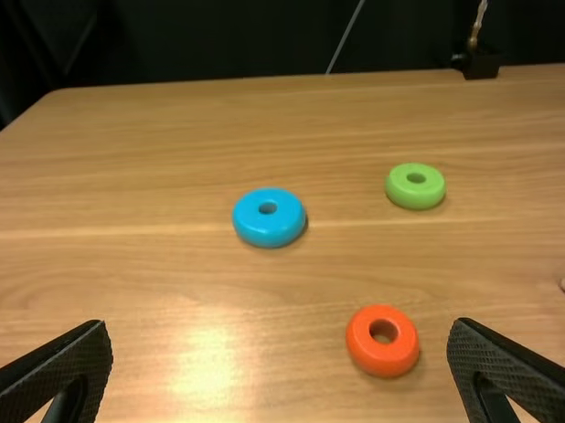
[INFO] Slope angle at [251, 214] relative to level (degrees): 1
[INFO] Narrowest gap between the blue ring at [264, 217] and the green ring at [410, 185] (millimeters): 82
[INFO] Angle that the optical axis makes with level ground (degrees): 41
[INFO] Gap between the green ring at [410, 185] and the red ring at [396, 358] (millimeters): 119
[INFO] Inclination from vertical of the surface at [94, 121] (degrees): 90
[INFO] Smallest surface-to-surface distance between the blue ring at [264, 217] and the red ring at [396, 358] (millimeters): 86
